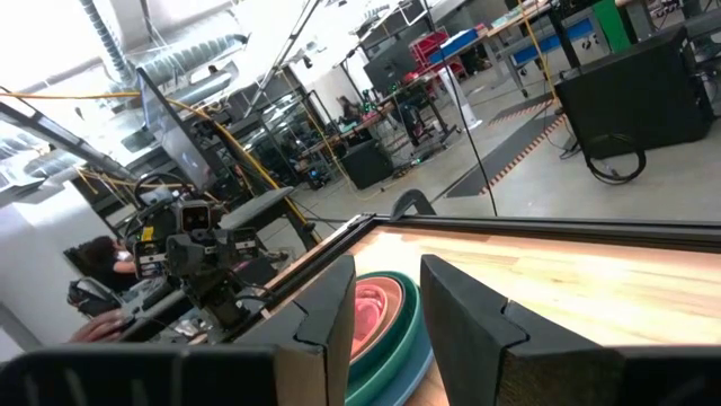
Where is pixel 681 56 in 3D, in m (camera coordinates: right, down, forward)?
(1.522, -0.695, 1.701)

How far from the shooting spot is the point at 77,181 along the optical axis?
4.75 metres

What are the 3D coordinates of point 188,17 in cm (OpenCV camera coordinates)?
(-193.1, -214.1, 413.6)

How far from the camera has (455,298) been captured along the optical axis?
78mm

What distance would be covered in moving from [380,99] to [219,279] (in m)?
4.13

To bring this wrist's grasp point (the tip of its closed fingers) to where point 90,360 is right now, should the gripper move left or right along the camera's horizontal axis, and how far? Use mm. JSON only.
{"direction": "left", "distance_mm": 36}

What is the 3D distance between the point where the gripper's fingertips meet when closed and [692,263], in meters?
0.34

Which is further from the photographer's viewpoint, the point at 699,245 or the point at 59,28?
the point at 59,28

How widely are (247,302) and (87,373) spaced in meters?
0.78

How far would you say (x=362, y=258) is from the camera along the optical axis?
27.89 inches

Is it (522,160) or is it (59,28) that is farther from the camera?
(59,28)

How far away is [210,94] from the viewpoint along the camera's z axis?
487.1cm

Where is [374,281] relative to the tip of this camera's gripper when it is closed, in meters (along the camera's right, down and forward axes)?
(0.013, 0.087, 0.395)

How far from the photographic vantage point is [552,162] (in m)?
2.52

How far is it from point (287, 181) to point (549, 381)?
5.39 meters

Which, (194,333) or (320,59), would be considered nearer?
(194,333)

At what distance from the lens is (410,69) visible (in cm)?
385.6

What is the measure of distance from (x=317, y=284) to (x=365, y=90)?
5027 mm

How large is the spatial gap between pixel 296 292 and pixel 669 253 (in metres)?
0.60

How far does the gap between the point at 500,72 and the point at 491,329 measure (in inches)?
209.50

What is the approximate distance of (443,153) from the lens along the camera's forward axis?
4288 millimetres

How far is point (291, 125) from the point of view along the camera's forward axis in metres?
5.22

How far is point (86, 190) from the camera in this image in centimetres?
477.6

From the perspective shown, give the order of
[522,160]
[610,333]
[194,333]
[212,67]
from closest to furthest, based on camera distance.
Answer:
[610,333]
[194,333]
[522,160]
[212,67]

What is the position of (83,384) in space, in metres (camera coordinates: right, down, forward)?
(-0.026, 0.017, 0.035)

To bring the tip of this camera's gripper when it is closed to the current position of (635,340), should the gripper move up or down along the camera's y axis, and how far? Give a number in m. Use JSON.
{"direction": "down", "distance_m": 0.083}

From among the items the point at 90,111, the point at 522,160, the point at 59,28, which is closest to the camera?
the point at 522,160
